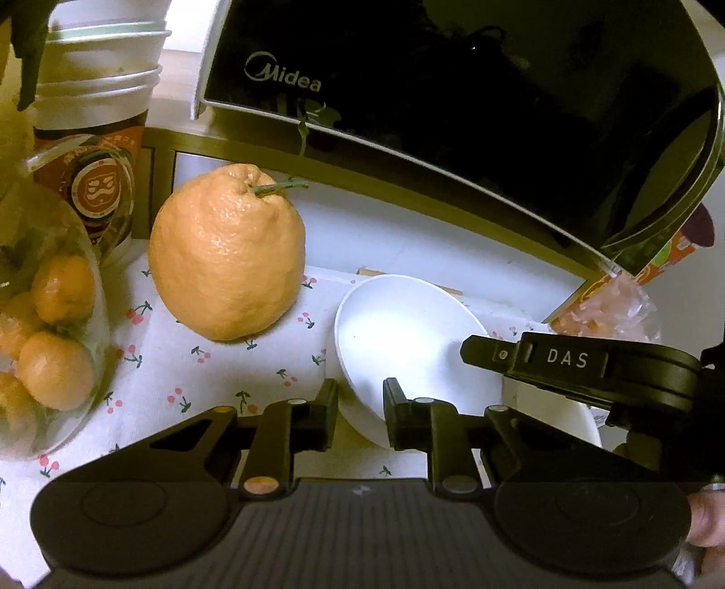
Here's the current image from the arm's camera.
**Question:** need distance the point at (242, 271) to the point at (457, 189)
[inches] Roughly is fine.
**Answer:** The direct distance between the point at (242, 271) and the point at (457, 189) works out to 8 in.

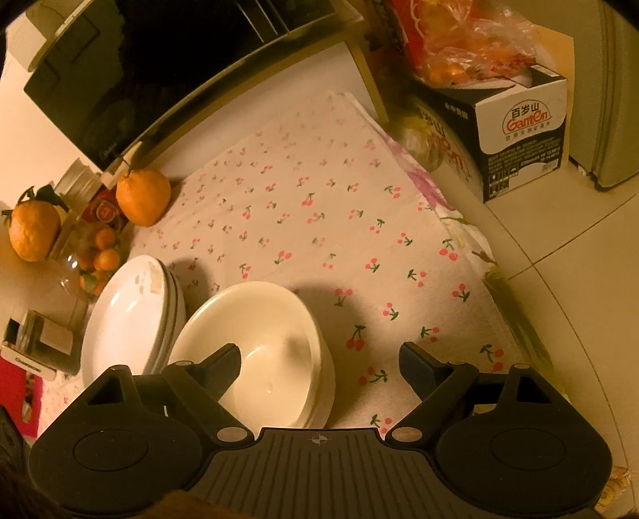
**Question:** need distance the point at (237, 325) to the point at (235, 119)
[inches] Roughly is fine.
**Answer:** The direct distance between the point at (237, 325) and the point at (235, 119) works out to 15 in.

